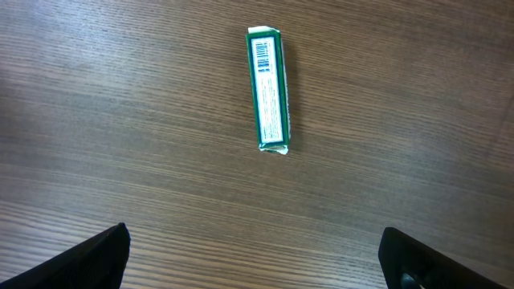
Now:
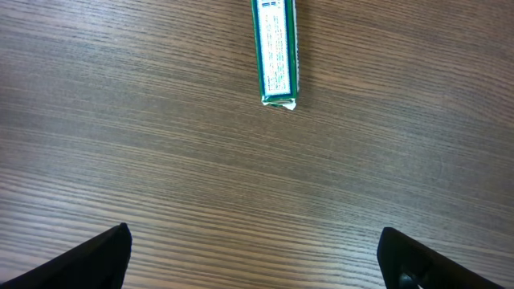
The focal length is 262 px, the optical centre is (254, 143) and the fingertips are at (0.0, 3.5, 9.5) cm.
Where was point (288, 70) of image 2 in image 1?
[281, 122]
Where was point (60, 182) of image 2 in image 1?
[76, 218]
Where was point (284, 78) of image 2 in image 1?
[278, 128]
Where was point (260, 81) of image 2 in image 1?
[257, 131]
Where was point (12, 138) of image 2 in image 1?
[37, 178]
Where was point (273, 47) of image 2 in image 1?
[268, 104]
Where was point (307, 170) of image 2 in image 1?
[300, 205]
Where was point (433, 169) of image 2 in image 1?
[412, 204]
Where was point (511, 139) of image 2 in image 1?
[476, 176]
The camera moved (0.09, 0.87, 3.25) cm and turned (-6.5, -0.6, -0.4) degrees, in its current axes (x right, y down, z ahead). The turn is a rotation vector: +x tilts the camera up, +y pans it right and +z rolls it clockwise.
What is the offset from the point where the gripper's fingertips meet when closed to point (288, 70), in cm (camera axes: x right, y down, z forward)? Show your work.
Same point in image 1: (281, 122)
Lens distortion: small
Without the rotation = (281, 122) rotated by (6.5, 0.6, 0.4) degrees = (284, 92)
Parallax in y = 92 − 70 = 22 px
Pixels from centre = 92 − 143 = -51 px
Depth = (focal length × move down − pixels from centre × move ahead) ÷ parallax = (262 × 0.87 − (-51) × 3.25) ÷ 22 = (227.94 − (-165.75)) ÷ 22 = 393.69 ÷ 22 = 17.9 cm
Right of the camera = (x − centre x) × depth ÷ focal length = (288 − 254) × 17.9 ÷ 262 = 2.3 cm
Down from the camera = (y − centre y) × depth ÷ focal length = (70 − 143) × 17.9 ÷ 262 = -5.0 cm
Offset = (right, down, depth) − fingertips = (2.3, -5.0, 17.9) − (0.0, 3.5, 9.5) = (2.3, -8.5, 8.4) cm
If I closed now, would that point be between the fingertips? no
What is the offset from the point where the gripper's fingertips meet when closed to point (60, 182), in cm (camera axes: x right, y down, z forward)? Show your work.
Same point in image 1: (76, 218)
Lens distortion: small
Without the rotation = (76, 218) rotated by (6.5, 0.6, 0.4) degrees = (84, 185)
Parallax in x = 84 − 60 = 24 px
Pixels from centre = 84 − 254 = -170 px
Depth = (focal length × move right − pixels from centre × move ahead) ÷ parallax = (262 × 0.09 − (-170) × 3.25) ÷ 24 = (23.58 − (-552.5)) ÷ 24 = 576.08 ÷ 24 = 24.0 cm
Right of the camera ≈ -18.0 cm
Down from the camera ≈ 3.6 cm
Offset = (right, down, depth) − fingertips = (-18.0, 3.6, 24.0) − (0.0, 3.5, 9.5) = (-18.0, 0.1, 14.5) cm
If I closed now, would that point be between the fingertips? no
